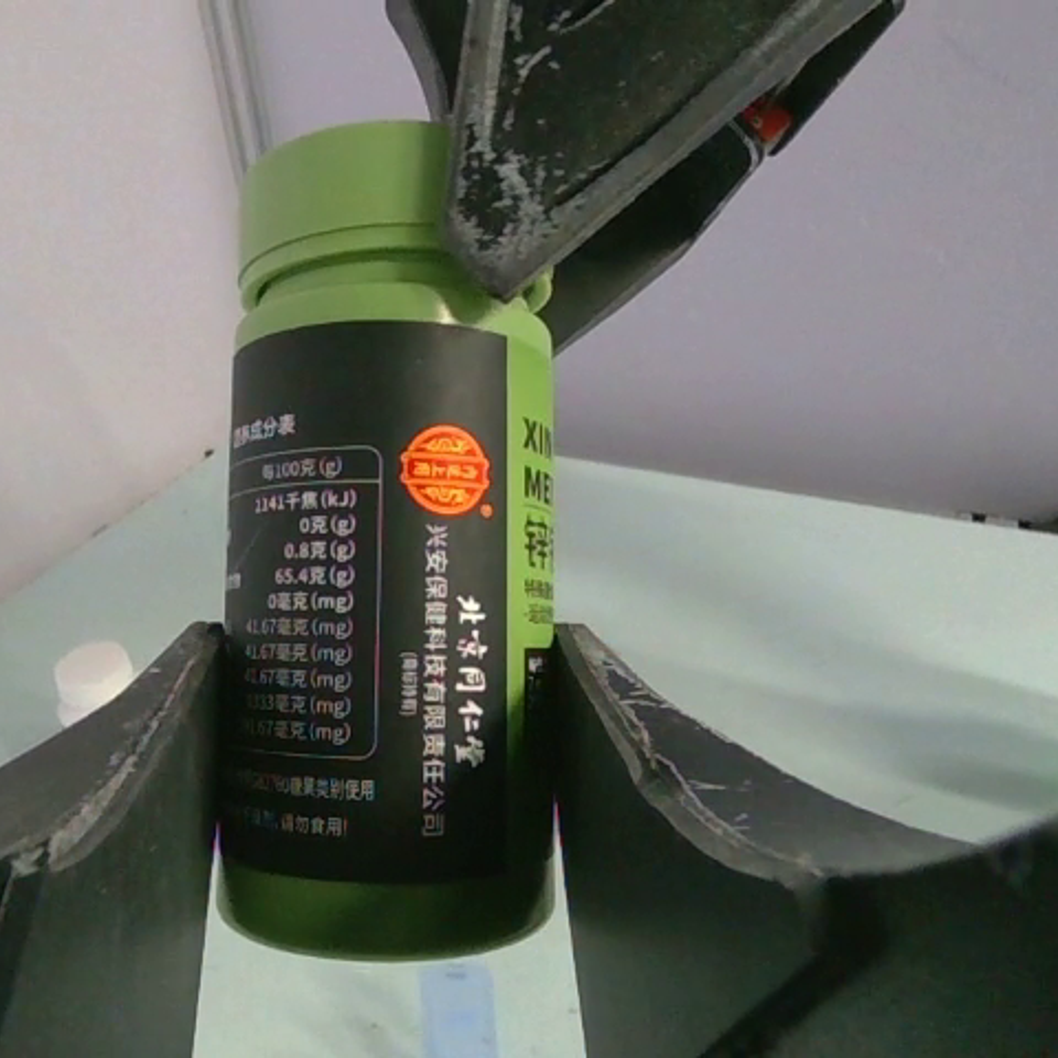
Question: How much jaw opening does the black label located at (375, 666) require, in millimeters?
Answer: Something like 39 mm.

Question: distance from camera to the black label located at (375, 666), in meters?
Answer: It's roughly 0.122 m from the lens.

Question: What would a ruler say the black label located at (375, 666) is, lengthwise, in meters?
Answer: 0.072 m or so.

